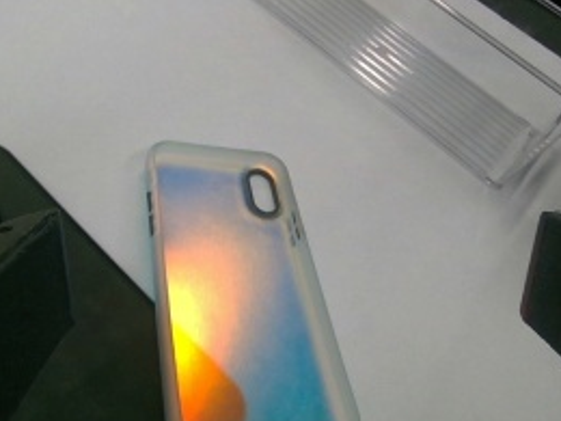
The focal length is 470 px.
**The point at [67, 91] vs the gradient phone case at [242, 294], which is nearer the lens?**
the gradient phone case at [242, 294]

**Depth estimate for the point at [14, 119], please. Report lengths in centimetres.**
22.1 cm

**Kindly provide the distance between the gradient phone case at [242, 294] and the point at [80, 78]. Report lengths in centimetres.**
14.9 cm

